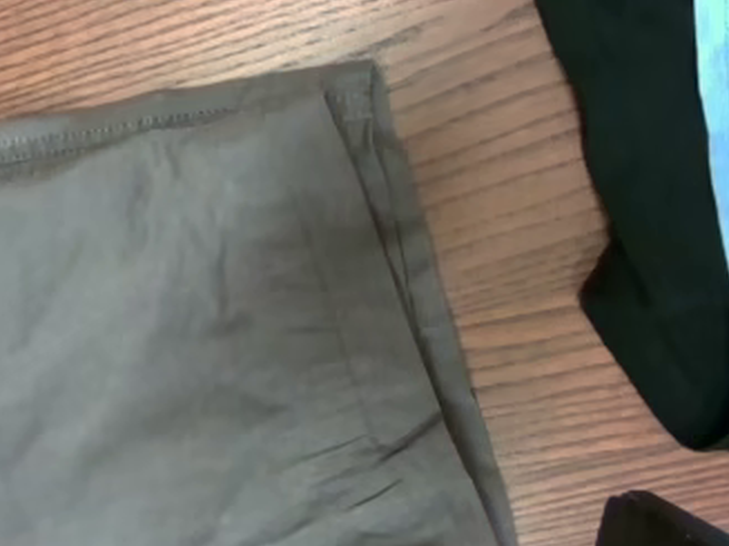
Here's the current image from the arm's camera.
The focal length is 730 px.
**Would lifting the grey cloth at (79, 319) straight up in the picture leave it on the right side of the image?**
no

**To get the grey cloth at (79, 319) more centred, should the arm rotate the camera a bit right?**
no

